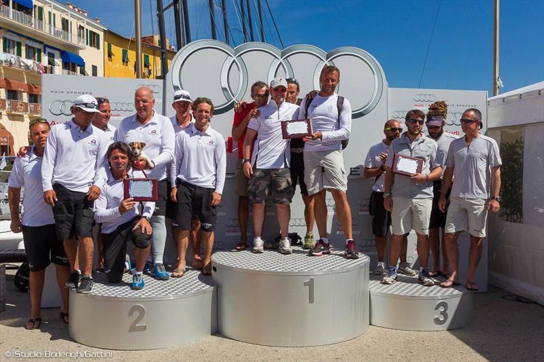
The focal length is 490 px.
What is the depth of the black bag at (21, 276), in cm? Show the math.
Endpoints: (23, 262), (22, 292)
True size ≈ 38.0 cm
Apparent size = √((23 - 22)² + (292 - 262)²) = 30 px
Distance from the camera = focal length · true size / apparent size = 490 · 38.0 / 30 = 620.7 cm
